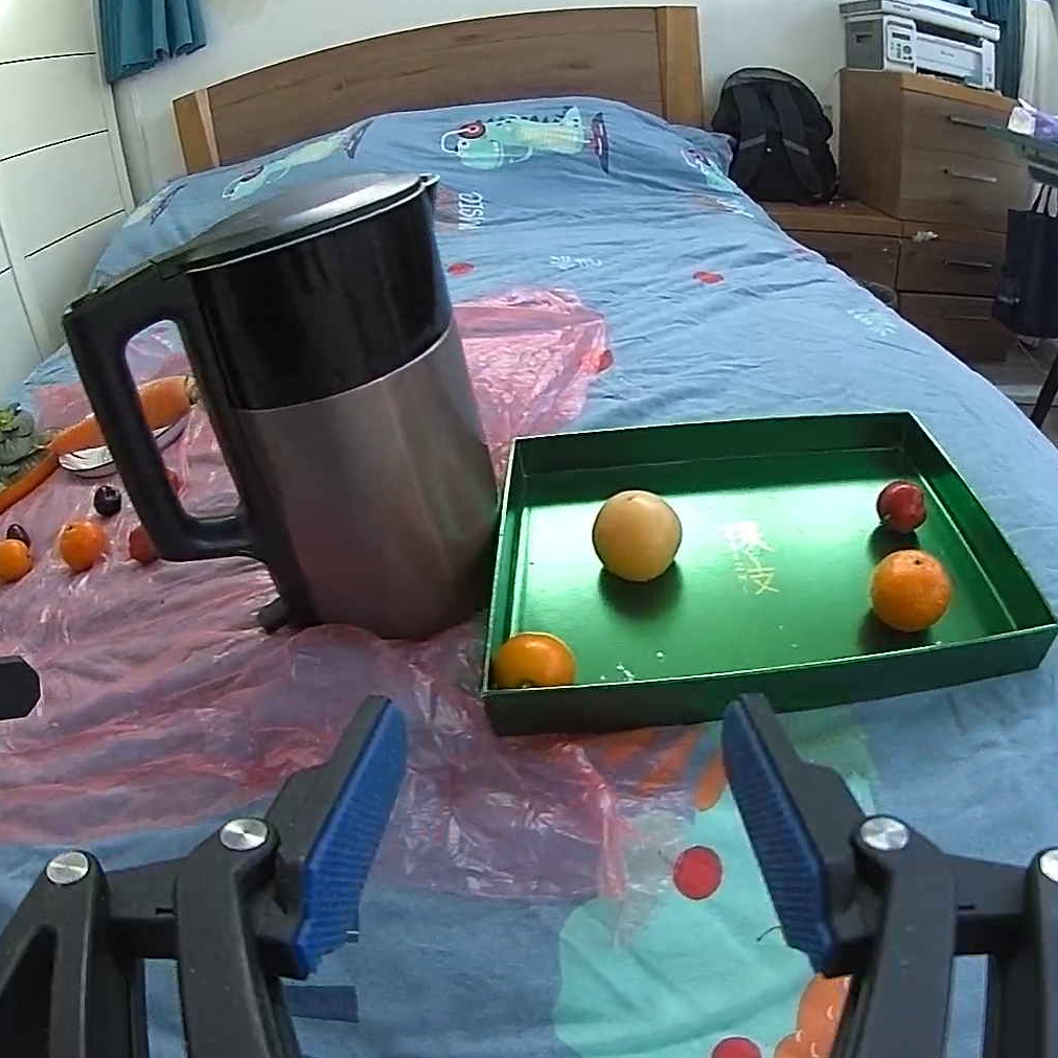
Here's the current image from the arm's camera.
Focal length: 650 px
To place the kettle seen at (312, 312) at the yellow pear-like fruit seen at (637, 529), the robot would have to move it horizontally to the right in the image.
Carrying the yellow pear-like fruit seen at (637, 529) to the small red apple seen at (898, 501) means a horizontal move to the right in the frame.
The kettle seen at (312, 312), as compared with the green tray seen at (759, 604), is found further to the left in the image.
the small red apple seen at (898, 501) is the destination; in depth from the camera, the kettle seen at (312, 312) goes farther
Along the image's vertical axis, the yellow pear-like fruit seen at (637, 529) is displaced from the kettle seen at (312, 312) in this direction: down.
